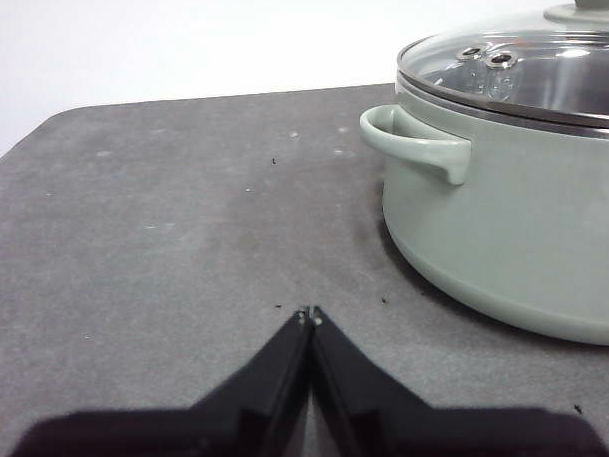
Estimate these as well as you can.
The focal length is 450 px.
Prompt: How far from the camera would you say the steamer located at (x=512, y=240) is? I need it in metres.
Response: Close to 0.233 metres.

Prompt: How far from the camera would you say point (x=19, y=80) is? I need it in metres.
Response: Close to 0.709 metres.

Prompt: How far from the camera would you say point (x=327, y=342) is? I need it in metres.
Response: Close to 0.105 metres.

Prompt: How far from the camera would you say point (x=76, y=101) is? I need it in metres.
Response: Close to 0.736 metres.

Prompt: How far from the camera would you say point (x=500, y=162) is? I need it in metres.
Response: Close to 0.221 metres.

